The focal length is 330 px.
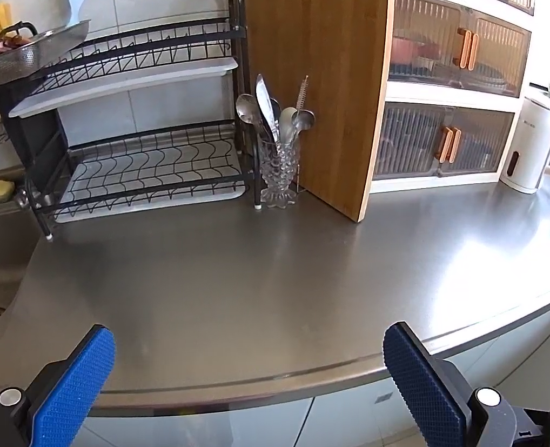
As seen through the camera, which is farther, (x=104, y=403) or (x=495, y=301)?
(x=495, y=301)

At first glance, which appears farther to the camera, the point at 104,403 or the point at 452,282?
the point at 452,282

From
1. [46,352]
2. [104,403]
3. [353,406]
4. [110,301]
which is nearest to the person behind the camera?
[104,403]

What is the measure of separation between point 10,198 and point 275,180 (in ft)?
2.206

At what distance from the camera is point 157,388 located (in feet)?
1.108

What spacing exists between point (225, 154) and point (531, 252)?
0.667 metres

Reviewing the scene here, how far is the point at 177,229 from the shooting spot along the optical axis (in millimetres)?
556

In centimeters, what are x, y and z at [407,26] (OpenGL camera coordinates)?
(22.4, 32.3, -44.7)

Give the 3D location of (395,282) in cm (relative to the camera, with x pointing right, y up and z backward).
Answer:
(18.2, -8.6, -47.1)

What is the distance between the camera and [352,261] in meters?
0.505

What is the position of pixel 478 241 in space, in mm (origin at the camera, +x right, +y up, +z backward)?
(387, -30, -544)

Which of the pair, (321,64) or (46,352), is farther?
(321,64)

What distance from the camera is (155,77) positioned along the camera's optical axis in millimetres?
416

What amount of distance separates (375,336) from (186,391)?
0.244 m

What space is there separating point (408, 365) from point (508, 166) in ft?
2.750

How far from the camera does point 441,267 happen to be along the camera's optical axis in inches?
19.44

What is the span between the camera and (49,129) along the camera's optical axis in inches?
22.34

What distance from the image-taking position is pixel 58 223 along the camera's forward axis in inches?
22.41

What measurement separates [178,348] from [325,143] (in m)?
0.395

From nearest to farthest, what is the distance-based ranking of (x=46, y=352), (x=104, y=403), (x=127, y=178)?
(x=104, y=403)
(x=46, y=352)
(x=127, y=178)

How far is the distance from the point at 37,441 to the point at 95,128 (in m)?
0.772

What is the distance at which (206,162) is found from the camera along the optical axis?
25.84 inches

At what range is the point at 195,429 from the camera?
0.449 meters
